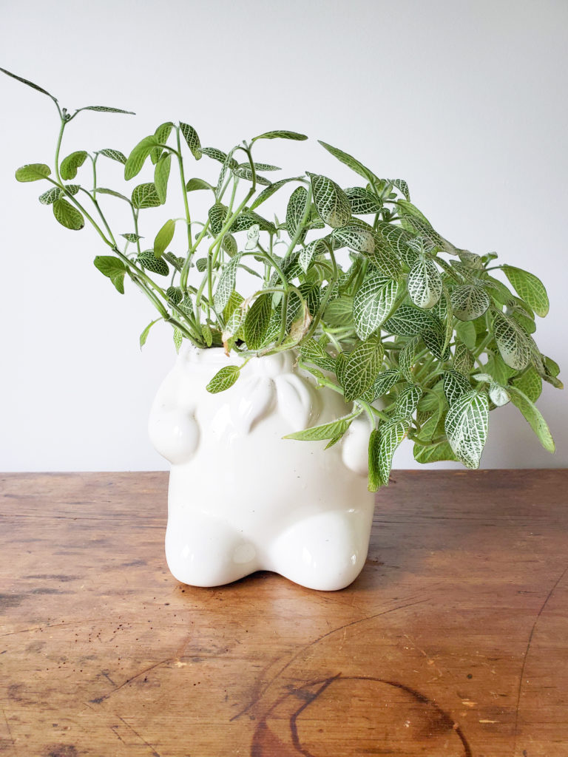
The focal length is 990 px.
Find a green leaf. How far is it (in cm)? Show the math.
Pixel: (468, 427)
Endpoints: (466, 466), (470, 390)
Apparent size = sqrt((470 - 466)^2 + (466 - 390)^2) = 76 px
Real size ≈ 4.5 cm
Depth = focal length * real size / apparent size = 990 * 4.5 / 76 = 58.6 cm
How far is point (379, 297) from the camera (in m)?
0.578
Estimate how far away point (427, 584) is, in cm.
70.3
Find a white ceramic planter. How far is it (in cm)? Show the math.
Pixel: (258, 476)
Endpoints: (181, 351), (333, 588)
Apparent size = sqrt((333 - 181)^2 + (588 - 351)^2) = 282 px
Real size ≈ 19.4 cm
Depth = focal length * real size / apparent size = 990 * 19.4 / 282 = 68.1 cm
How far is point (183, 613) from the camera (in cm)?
66.6
